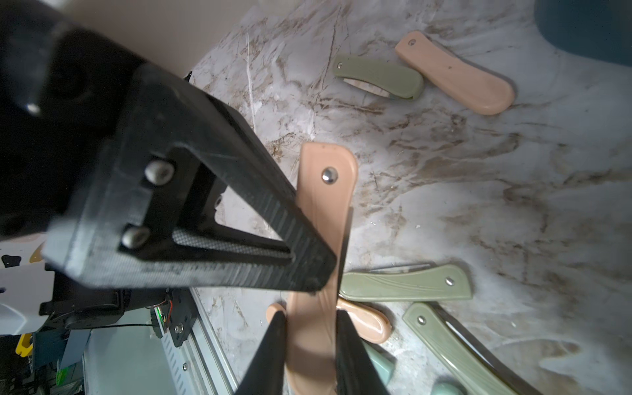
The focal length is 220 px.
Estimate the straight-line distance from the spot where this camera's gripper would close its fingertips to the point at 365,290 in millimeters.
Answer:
99

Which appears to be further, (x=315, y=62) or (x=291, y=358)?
(x=315, y=62)

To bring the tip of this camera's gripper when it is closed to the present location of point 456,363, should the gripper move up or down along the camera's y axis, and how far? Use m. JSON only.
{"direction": "down", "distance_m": 0.050}

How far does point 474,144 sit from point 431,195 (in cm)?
4.4

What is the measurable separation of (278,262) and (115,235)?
0.155ft

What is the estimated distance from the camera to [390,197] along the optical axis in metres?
0.19

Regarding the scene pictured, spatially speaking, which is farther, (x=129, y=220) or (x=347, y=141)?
(x=347, y=141)

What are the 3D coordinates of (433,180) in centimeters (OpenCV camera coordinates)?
(9.5, -1.1, 17.2)

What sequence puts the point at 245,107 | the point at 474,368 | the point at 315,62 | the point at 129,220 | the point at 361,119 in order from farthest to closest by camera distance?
the point at 245,107, the point at 315,62, the point at 361,119, the point at 474,368, the point at 129,220

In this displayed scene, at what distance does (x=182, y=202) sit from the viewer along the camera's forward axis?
0.242ft

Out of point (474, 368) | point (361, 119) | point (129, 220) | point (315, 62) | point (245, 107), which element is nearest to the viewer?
point (129, 220)

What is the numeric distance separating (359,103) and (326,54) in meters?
0.08

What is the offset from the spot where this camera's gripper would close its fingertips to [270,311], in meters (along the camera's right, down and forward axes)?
(-0.044, 0.064, 0.141)

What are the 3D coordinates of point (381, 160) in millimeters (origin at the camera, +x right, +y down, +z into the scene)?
(63, -30, 197)

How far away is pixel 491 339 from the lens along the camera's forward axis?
141mm

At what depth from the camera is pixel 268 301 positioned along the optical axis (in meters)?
0.25

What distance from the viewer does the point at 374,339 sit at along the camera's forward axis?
172 millimetres

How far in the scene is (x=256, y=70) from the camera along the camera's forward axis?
32.5cm

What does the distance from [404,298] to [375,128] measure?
13.6cm

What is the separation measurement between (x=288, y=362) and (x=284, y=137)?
0.23 m

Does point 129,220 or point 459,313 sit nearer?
point 129,220

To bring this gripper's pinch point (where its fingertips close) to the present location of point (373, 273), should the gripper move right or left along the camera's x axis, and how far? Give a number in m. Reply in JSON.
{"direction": "right", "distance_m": 0.053}

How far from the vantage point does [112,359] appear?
509 millimetres

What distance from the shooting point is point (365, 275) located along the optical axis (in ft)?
0.60

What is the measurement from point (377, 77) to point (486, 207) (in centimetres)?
13.3

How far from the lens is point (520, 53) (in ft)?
0.49

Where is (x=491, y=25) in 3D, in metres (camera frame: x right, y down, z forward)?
(0.133, -0.117, 0.163)
